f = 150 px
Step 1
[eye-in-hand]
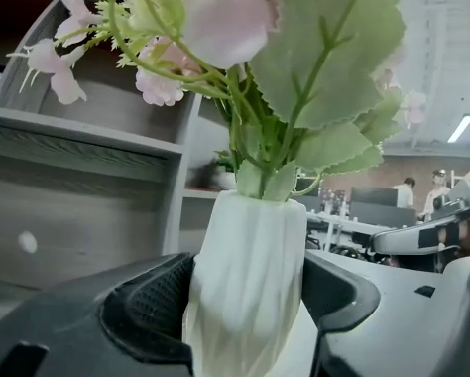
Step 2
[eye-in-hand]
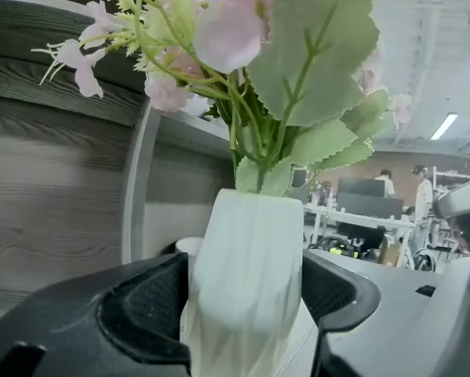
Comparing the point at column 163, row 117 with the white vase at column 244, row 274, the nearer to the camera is the white vase at column 244, row 274.
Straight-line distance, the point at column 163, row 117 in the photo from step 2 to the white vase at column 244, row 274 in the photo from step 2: 5 inches.
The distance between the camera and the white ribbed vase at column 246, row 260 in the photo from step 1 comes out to 3 inches.
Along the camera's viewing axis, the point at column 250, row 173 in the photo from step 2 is 3 inches out.
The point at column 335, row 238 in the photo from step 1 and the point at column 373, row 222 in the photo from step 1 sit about 34 inches from each other.
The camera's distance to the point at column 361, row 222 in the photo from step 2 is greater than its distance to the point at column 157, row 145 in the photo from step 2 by 50 inches.
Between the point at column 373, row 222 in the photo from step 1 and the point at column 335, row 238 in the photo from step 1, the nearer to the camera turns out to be the point at column 373, row 222 in the photo from step 1.
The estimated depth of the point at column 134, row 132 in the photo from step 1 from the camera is 11 inches.
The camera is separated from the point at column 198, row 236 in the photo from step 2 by 13 inches.
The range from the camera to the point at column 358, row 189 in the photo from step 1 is 66 inches.
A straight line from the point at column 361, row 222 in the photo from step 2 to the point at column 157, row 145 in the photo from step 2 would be 85 inches long.
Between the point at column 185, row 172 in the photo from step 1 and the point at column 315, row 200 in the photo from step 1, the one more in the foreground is the point at column 185, row 172 in the photo from step 1.
